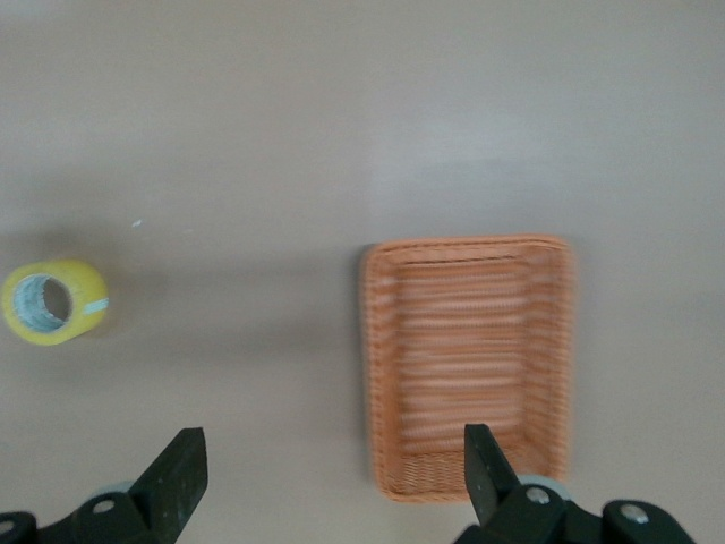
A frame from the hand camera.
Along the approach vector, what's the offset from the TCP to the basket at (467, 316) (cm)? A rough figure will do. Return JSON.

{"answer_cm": 41}

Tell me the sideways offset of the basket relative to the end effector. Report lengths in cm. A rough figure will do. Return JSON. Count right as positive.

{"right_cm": 15}

